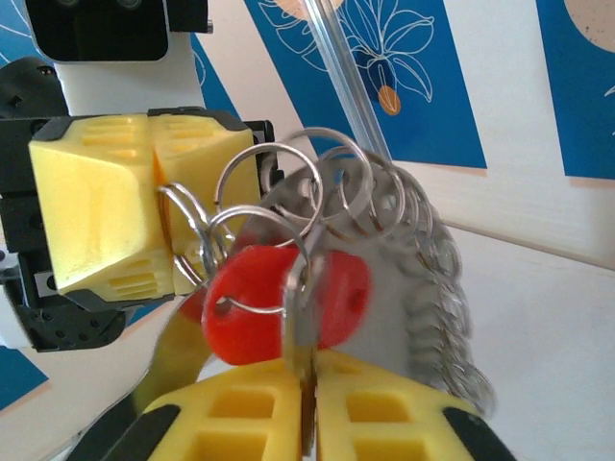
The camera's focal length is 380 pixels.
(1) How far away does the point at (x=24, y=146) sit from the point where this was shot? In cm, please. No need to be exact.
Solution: About 12 centimeters.
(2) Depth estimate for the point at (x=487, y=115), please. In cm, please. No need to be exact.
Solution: About 55 centimeters.
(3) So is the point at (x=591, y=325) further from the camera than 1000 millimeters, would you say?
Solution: No.
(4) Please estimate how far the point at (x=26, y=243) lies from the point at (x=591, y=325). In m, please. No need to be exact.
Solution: About 0.55 meters.
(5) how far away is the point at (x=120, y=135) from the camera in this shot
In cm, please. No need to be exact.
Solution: About 9 centimeters.
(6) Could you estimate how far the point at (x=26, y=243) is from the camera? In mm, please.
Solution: About 133 millimeters.
